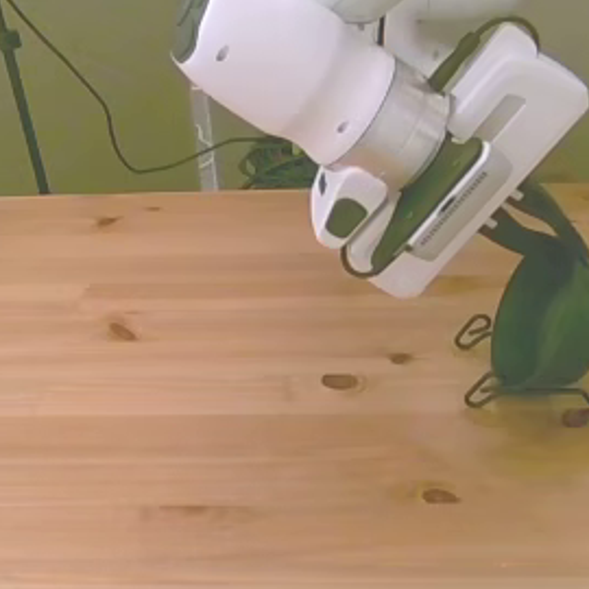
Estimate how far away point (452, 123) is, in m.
0.560
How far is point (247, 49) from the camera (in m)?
0.500
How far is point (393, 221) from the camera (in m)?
0.602
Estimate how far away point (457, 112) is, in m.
0.556
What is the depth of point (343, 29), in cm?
53.0
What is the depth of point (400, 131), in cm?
53.6
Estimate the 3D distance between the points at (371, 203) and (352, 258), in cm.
5.3
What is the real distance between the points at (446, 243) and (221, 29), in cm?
22.4
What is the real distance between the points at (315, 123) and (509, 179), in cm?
14.7
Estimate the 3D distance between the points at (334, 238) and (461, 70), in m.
0.138
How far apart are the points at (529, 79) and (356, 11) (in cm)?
11.8
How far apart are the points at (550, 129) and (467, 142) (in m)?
0.054
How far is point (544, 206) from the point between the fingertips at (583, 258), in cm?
6.9
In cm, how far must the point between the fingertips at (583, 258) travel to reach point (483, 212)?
10.4
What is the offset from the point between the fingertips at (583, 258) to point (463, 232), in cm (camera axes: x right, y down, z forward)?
-9.8, -1.9, -4.0
